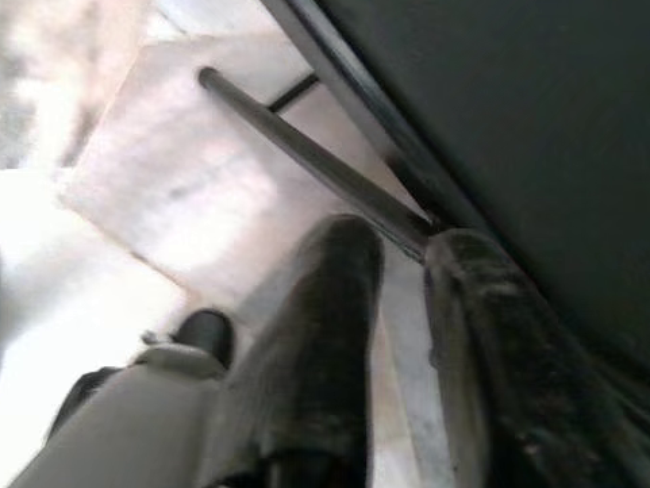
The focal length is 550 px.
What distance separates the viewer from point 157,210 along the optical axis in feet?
2.137

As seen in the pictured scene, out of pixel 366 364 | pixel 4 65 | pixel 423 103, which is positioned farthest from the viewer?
pixel 4 65

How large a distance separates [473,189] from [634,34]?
0.121m

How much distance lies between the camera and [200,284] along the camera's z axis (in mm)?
669

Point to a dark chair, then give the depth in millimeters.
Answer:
(579, 72), 265 millimeters

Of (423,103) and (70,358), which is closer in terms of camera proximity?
(423,103)

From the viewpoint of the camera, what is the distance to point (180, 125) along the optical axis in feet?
2.113

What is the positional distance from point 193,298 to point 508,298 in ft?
2.067

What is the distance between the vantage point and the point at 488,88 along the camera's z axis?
0.260m

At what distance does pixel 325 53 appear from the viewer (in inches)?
10.10

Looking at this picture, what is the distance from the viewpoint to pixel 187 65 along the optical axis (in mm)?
638

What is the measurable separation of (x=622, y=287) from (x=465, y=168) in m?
0.109

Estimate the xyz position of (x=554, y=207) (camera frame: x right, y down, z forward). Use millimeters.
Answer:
(117, -18, 269)

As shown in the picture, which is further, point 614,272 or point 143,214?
point 143,214

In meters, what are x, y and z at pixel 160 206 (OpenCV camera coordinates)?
(-0.194, -0.045, 0.651)

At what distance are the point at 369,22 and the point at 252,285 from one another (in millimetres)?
468

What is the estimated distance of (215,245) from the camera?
2.176 feet

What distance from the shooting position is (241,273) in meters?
0.673
